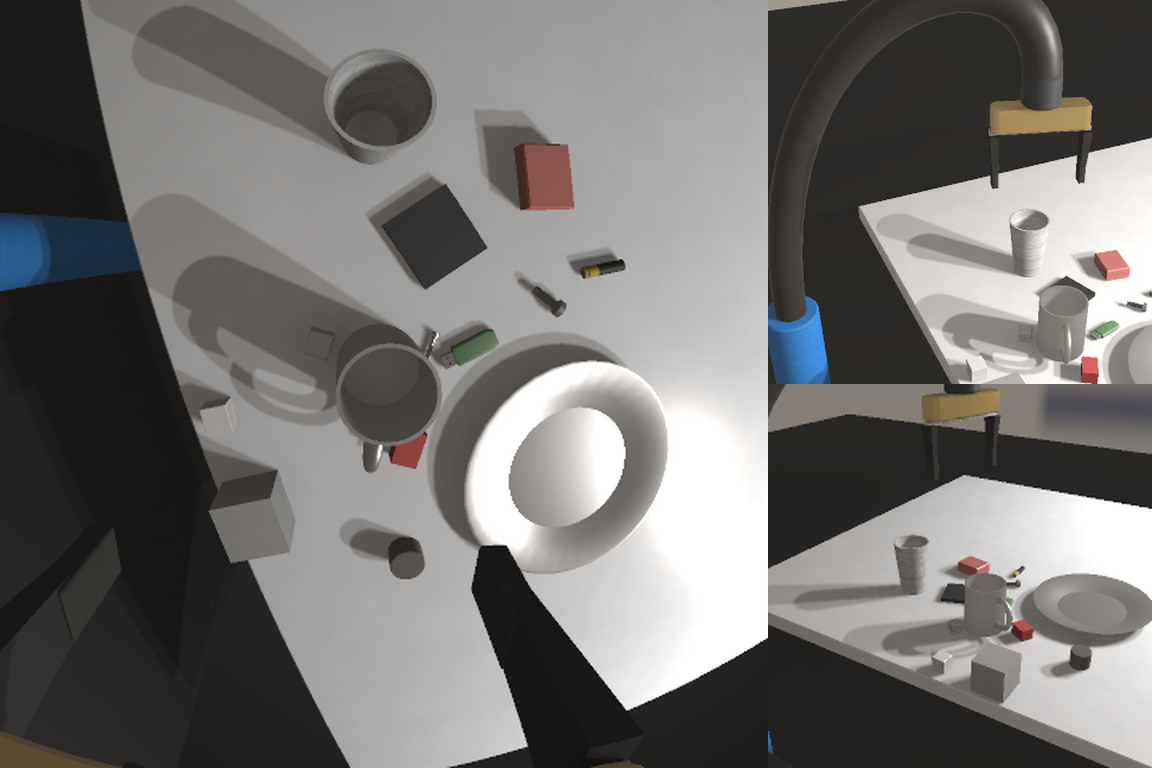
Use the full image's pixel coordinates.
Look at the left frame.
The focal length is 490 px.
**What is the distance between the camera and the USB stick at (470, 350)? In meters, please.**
Around 0.417 meters

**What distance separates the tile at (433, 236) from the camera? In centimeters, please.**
Around 38.9 centimeters

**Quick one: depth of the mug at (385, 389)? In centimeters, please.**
Around 42.4 centimeters

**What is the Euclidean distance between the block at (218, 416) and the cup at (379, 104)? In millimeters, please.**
Around 287 millimeters

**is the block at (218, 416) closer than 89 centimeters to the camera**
Yes

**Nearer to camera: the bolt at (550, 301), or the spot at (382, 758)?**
The bolt at (550, 301)

